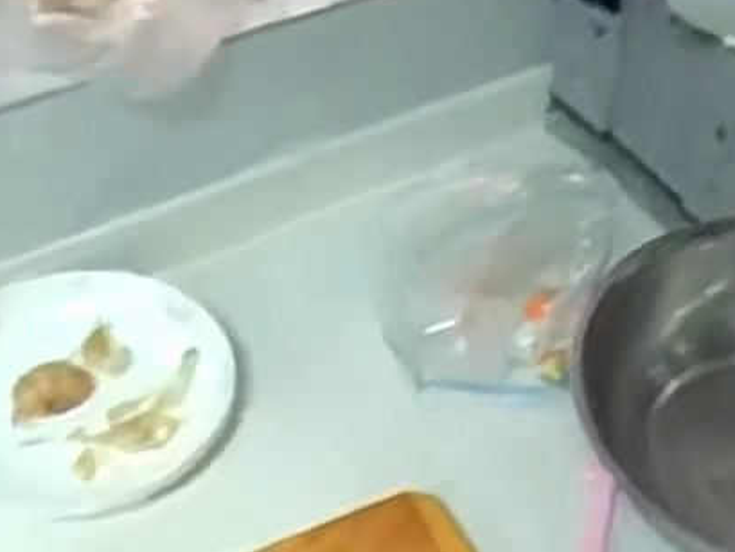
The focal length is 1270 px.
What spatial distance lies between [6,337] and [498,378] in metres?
0.316

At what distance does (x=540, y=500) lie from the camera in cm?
80.9

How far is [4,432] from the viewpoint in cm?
82.8

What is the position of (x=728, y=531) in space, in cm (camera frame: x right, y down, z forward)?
(23.7, 16.7, 80.7)

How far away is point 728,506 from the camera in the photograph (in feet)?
2.722

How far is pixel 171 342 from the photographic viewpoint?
890mm

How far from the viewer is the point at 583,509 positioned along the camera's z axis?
79.2 centimetres

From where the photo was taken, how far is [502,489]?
829mm

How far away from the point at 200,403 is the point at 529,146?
37.8cm

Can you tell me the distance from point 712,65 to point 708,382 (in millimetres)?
213

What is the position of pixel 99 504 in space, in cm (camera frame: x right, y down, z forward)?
(-16.5, 14.4, 81.8)

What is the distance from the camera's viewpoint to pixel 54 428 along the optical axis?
2.756ft

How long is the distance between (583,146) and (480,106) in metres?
0.105

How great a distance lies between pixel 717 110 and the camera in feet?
2.800

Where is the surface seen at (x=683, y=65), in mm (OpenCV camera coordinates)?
(216, -143, 868)

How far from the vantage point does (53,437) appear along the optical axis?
83.5 centimetres
